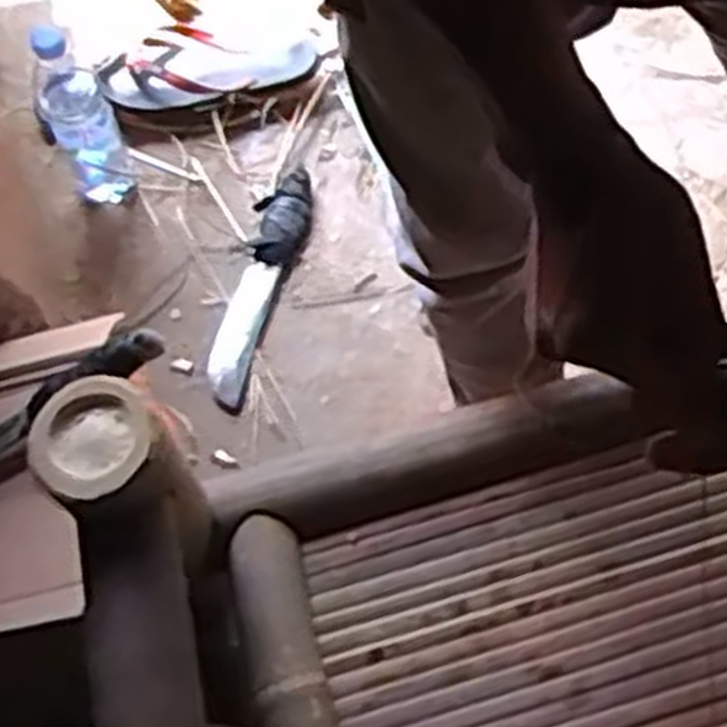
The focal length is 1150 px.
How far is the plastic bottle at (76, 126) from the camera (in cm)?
125.6
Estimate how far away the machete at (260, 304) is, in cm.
126.6
